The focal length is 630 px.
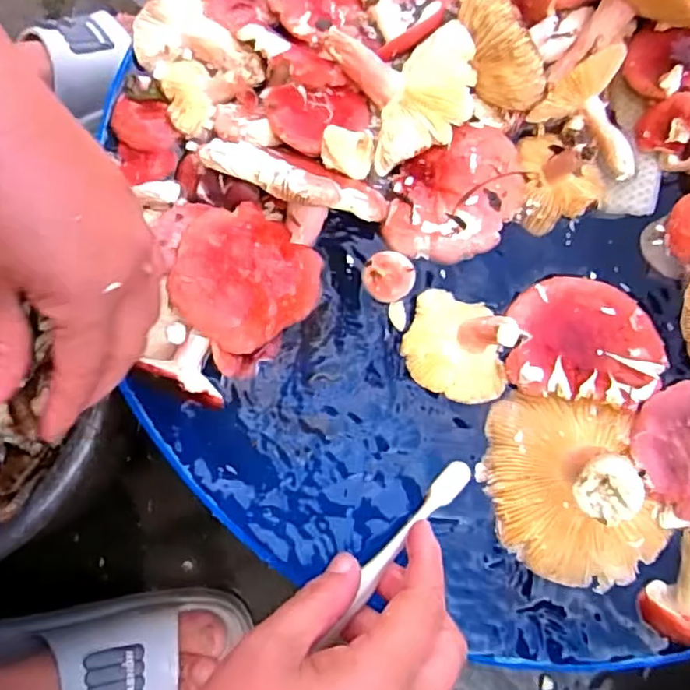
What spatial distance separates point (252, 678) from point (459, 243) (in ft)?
0.854

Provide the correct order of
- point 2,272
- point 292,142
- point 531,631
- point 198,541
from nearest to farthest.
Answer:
point 2,272 → point 531,631 → point 292,142 → point 198,541

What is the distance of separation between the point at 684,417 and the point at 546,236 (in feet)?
0.438

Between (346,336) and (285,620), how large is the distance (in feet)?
0.543

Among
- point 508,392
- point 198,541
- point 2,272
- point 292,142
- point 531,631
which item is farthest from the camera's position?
point 198,541

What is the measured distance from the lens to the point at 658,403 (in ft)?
1.126

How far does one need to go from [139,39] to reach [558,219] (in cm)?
30.4

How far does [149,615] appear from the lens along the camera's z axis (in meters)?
0.485

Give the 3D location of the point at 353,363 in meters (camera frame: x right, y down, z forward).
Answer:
(0.005, 0.011, 0.368)

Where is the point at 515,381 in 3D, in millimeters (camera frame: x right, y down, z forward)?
(96, 21, 353)

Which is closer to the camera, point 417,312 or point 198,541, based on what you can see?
point 417,312

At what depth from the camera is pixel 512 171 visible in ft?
1.271

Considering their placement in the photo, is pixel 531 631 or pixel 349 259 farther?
pixel 349 259

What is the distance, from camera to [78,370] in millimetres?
259

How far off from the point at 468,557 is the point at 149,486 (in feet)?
1.058

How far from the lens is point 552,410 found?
354mm

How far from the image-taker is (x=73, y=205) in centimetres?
22.6

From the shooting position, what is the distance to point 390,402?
14.24 inches

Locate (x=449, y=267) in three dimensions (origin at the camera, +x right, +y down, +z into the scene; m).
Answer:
(0.064, -0.048, 0.384)

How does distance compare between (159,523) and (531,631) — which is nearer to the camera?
(531,631)

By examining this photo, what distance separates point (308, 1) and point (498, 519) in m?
0.360

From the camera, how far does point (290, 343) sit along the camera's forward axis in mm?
378

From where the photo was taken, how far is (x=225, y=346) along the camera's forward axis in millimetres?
360
